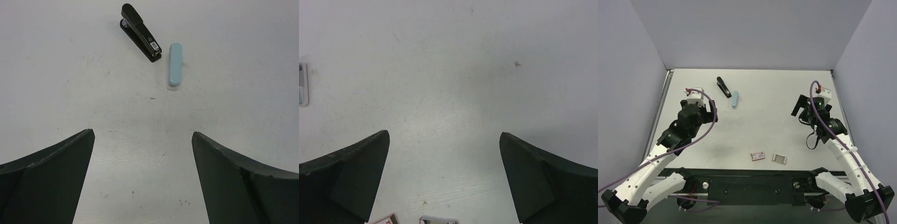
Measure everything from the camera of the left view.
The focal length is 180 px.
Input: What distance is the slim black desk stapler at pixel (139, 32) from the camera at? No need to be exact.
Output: 436 mm
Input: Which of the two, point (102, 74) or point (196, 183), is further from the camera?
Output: point (102, 74)
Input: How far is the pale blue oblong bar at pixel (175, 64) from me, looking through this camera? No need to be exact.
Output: 418 mm
